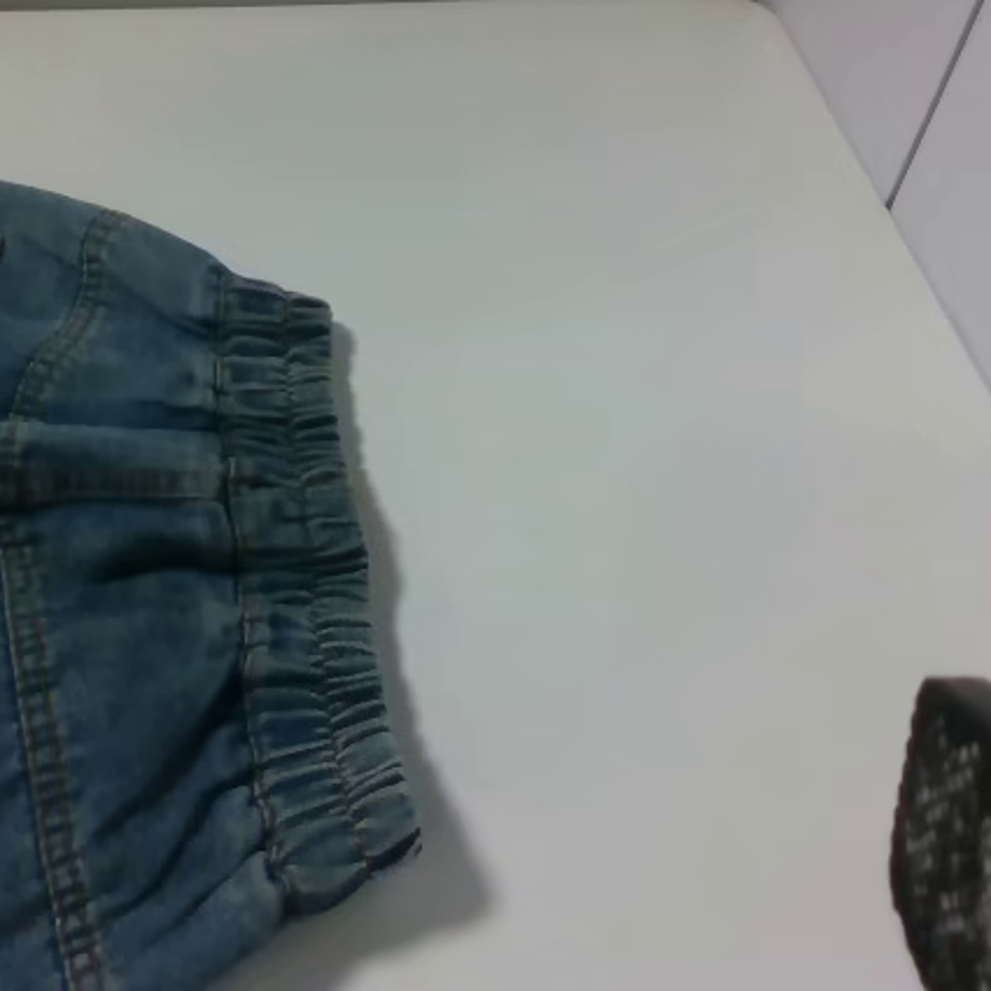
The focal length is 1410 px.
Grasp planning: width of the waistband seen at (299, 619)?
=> 4.0 centimetres
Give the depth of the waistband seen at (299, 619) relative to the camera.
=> 42.8 centimetres
